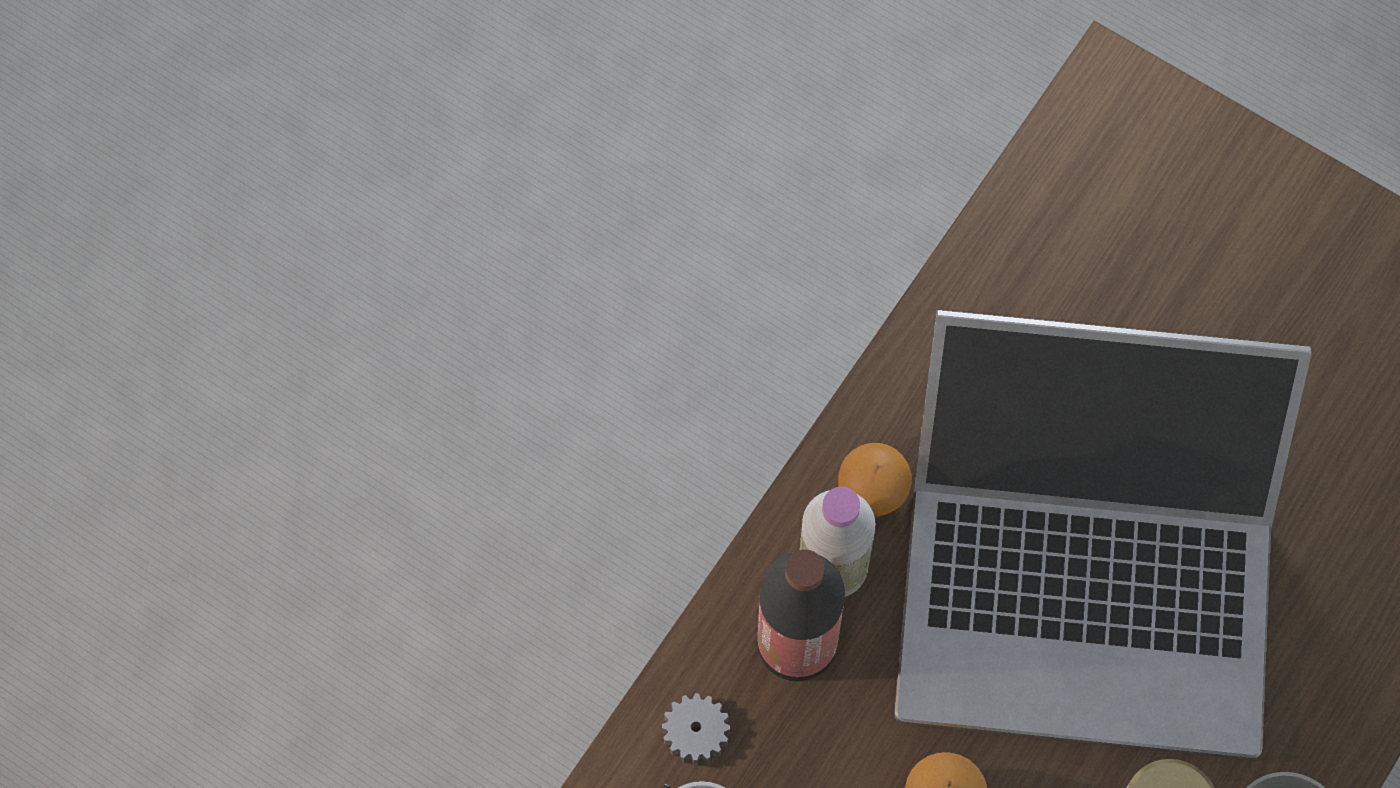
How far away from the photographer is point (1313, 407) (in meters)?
2.520

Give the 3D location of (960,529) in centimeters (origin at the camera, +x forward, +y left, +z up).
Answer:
(246.8, -22.2, -11.5)

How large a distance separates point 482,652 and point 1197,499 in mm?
942

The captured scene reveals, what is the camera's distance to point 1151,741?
2.404 meters

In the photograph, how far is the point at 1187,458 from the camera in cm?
243.2

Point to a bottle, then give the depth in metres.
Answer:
(840,533), 2.335 metres

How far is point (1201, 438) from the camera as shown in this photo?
2.418 metres

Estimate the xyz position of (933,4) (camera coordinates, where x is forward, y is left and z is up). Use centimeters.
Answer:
(338.2, -27.2, 45.4)

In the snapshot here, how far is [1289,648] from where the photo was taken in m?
2.444

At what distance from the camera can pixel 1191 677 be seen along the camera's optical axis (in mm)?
2423

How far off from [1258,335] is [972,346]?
312 millimetres

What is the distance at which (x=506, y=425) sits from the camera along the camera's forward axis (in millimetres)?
3200

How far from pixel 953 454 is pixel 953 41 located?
1.024m

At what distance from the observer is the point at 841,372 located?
10.566 feet

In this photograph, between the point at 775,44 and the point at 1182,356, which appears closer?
the point at 1182,356

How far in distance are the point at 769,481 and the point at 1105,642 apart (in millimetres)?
795
